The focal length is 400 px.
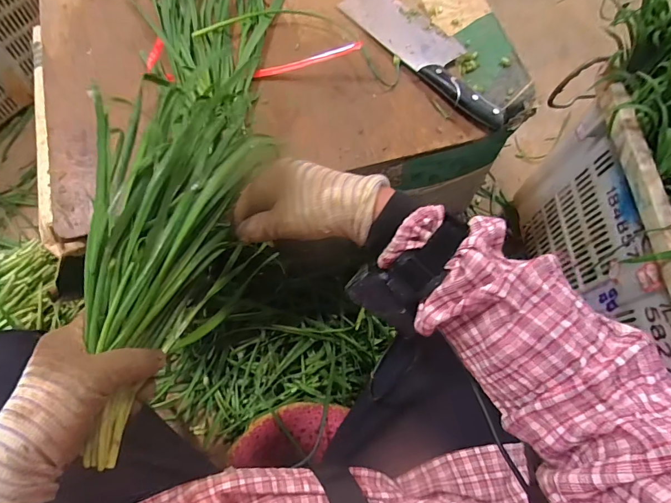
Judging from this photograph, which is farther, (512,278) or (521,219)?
(521,219)

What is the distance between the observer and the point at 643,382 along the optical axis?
254 mm

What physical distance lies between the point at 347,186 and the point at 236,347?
484mm

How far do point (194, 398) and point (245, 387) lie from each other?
10.7cm

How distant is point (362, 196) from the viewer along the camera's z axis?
0.298m

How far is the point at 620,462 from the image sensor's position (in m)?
0.225

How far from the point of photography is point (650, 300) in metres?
0.552

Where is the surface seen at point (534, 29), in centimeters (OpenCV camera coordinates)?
(58.0, -65.2, 124.7)

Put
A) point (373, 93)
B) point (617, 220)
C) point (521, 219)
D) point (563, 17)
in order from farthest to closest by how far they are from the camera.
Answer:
point (563, 17) → point (521, 219) → point (617, 220) → point (373, 93)

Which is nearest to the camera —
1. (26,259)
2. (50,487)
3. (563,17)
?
(50,487)

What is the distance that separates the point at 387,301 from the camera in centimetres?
33.3

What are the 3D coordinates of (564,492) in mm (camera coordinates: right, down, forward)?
(137, 146, 244)

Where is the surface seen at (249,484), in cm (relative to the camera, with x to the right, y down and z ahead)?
(-7.6, 20.5, 33.4)

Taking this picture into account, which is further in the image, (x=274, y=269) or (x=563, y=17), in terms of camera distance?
(x=563, y=17)

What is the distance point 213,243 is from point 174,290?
58 mm

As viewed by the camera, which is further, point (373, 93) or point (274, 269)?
point (274, 269)

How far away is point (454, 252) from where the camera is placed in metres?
0.291

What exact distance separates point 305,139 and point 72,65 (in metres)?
0.333

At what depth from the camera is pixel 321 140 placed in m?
0.483

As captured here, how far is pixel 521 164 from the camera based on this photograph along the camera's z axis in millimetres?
953

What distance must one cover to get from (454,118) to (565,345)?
1.075 feet

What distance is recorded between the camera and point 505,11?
1278 millimetres

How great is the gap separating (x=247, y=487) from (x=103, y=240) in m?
0.241
